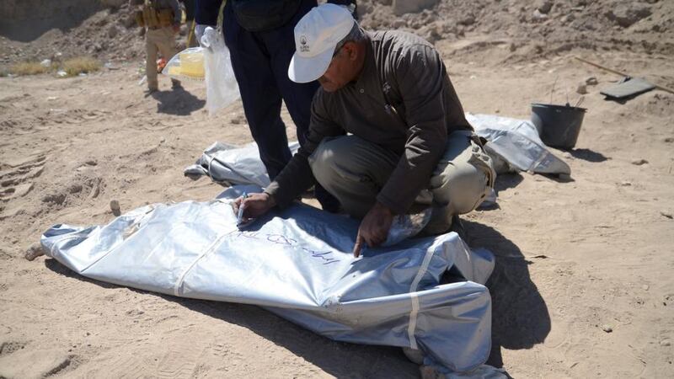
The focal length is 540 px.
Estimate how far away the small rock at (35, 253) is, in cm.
257.4
